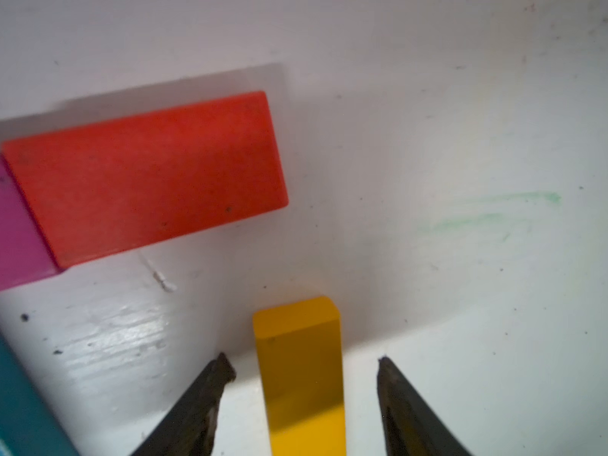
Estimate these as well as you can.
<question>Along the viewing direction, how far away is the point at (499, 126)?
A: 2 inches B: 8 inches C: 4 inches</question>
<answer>C</answer>
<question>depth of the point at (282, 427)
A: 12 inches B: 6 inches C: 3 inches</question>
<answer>C</answer>
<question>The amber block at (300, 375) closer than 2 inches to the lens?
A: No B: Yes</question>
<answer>A</answer>
